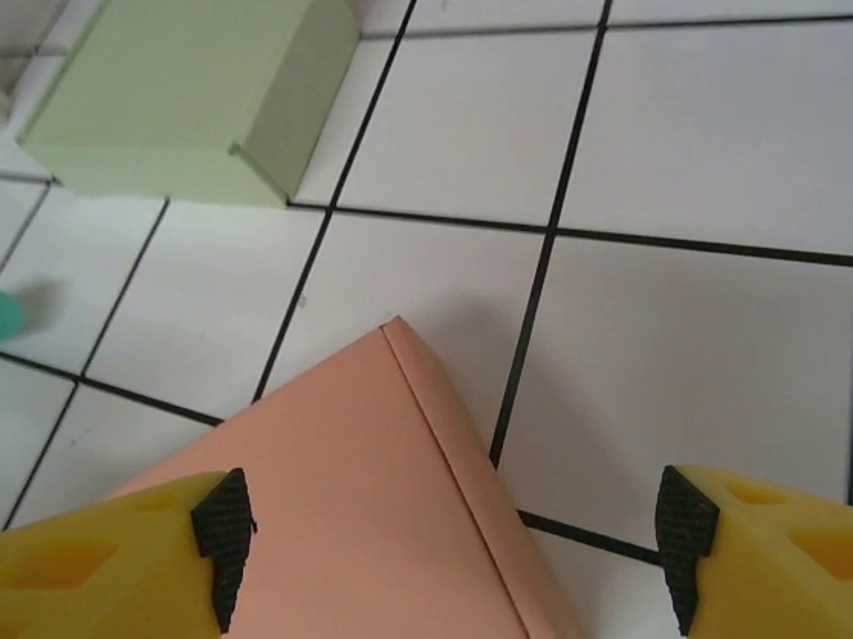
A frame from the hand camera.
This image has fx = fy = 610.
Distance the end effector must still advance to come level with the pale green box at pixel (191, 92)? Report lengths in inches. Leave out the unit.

8.3

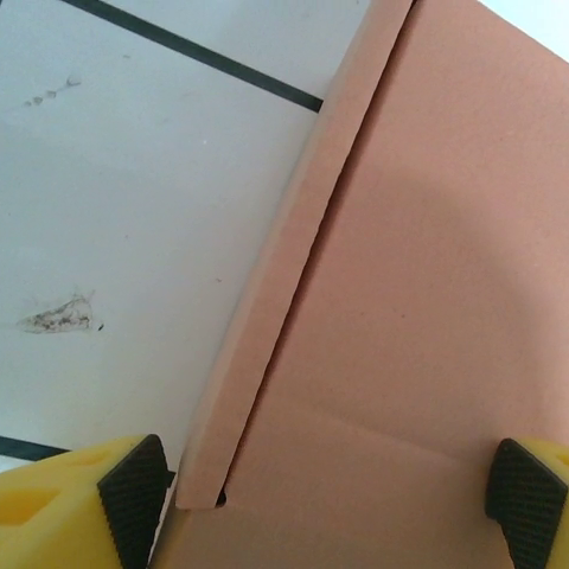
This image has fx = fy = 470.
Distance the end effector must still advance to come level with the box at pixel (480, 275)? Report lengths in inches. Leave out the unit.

0.3

